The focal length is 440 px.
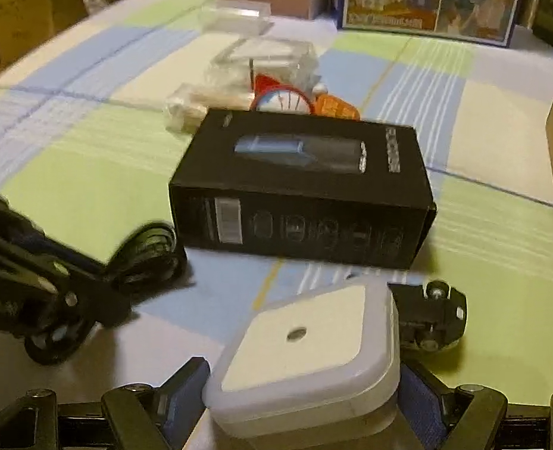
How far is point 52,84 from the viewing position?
1.301 feet

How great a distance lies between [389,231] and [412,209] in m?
0.017

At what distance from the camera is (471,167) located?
291mm

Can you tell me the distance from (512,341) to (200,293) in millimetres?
155

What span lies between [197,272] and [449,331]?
0.406 ft

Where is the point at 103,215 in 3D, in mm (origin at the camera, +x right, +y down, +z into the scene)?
(-104, -7, 256)

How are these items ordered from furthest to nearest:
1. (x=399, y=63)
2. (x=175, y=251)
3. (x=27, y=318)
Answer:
1. (x=399, y=63)
2. (x=175, y=251)
3. (x=27, y=318)

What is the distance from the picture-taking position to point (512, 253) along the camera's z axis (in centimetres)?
23.2

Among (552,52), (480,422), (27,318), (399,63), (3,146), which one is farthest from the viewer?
(552,52)

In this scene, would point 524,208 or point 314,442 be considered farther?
point 524,208

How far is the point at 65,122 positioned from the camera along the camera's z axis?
0.341 metres

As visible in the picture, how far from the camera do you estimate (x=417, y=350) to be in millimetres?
187

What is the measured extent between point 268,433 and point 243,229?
0.121 m

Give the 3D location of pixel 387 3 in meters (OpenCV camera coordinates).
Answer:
(0.120, -0.250, 0.447)

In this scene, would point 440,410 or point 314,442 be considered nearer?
point 440,410

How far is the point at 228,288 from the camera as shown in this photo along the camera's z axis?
0.705ft

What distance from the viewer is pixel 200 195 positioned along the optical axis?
0.685ft

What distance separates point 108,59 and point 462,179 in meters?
0.369

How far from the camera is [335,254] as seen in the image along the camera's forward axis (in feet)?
0.730

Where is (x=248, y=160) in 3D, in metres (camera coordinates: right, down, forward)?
(-0.014, -0.032, 0.219)

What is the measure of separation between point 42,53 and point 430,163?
458 millimetres

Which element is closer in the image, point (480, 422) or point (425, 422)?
point (480, 422)

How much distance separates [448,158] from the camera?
0.297 metres
